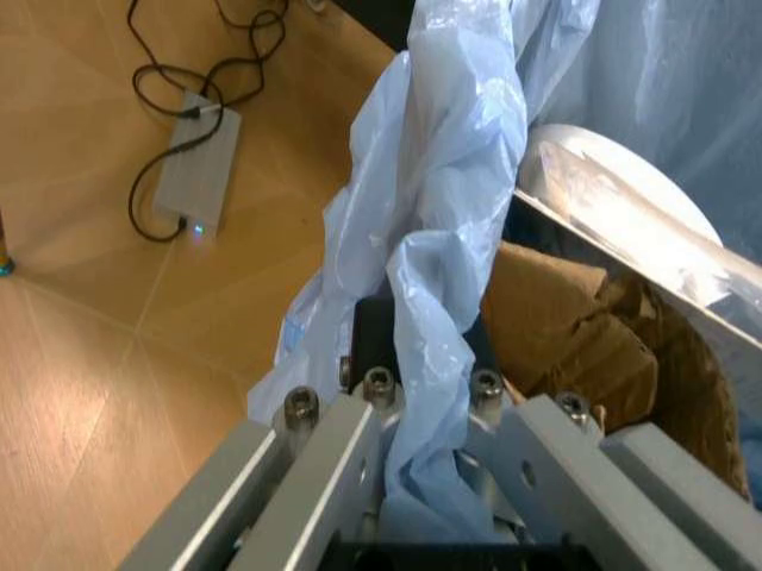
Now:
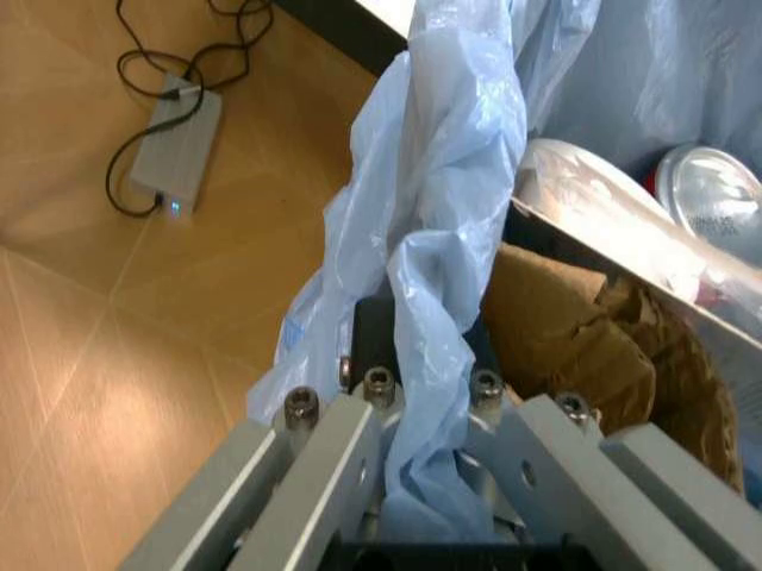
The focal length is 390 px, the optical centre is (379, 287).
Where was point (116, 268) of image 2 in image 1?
[141, 297]
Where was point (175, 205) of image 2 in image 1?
[199, 228]
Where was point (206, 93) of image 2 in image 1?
[225, 111]
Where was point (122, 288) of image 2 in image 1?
[148, 318]
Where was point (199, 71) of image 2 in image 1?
[217, 88]
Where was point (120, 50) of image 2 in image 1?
[135, 64]
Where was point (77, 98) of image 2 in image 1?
[92, 115]
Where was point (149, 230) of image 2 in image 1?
[173, 255]
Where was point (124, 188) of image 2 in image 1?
[146, 212]
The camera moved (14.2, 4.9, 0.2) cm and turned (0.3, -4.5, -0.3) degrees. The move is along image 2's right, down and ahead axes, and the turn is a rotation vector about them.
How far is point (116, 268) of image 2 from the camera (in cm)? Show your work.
Same point in image 1: (141, 297)
Lens distortion: small
Without the rotation = (141, 297) rotated by (-0.3, 4.5, 0.3) degrees = (181, 297)
Disparity in x = 181 - 116 = 65 px
Pixels from centre = 181 - 379 = -198 px
Depth = (focal length · move right - pixels from centre · move ahead) / disparity = (390 · 14.2 - (-198) · 0.2) / 65 = (5538 - (-39.6)) / 65 = 5577.6 / 65 = 85.8 cm
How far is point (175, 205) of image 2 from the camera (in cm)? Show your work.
Same point in image 1: (199, 228)
Lens distortion: small, but non-square pixels can throw off triangulation
Estimated depth ≈ 92.0 cm
